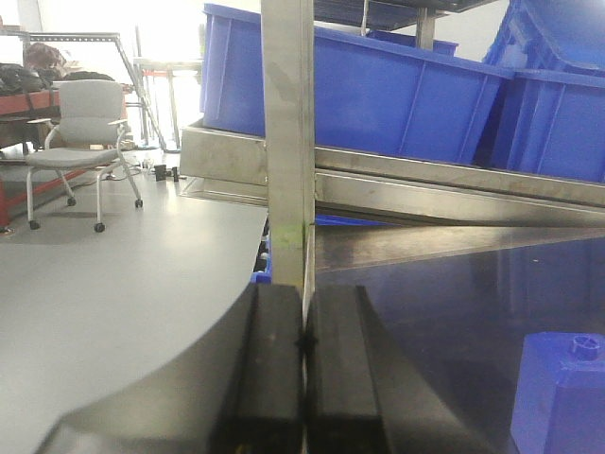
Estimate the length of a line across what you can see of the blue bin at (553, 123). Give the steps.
Actual size ≈ 14.2 cm
Endpoints: (547, 174), (560, 72)
Size in pixels = sqrt((560 - 547)^2 + (174 - 72)^2) = 103 px
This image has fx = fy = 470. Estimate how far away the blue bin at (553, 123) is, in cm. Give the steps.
Depth = focal length * actual size / size in pixels = 470 * 14.2 / 103 = 64.8 cm
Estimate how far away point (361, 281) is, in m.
0.479
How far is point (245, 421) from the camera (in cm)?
7.2
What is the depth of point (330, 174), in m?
0.623
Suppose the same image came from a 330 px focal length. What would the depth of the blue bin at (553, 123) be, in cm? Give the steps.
Depth = focal length * actual size / size in pixels = 330 * 14.2 / 103 = 45.5 cm
